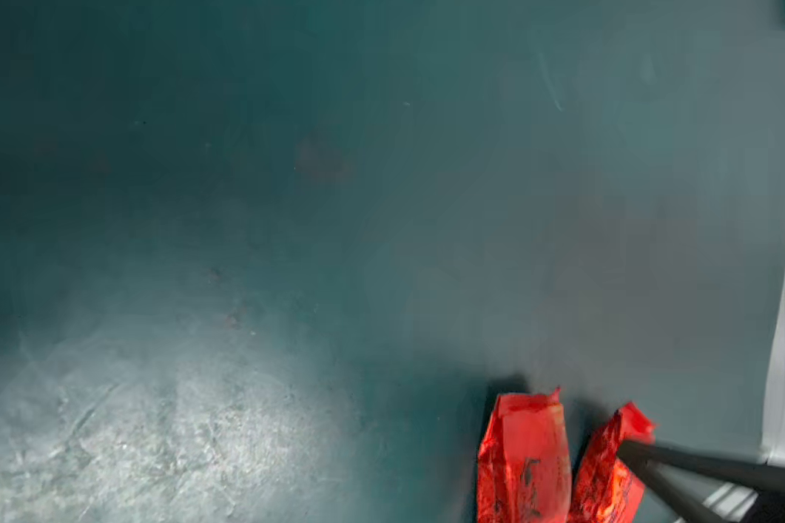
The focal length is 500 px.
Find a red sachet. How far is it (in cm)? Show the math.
Location: (525, 469)
Opposite edges: (477, 494), (569, 494)
Apparent size = 569 − 477 = 92 px
Actual size ≈ 5.1 cm
Distance from the camera = focal length × actual size ÷ apparent size = 500 × 5.1 ÷ 92 = 27.7 cm
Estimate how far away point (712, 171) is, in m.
0.390
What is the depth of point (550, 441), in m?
0.267
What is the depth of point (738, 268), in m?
0.455
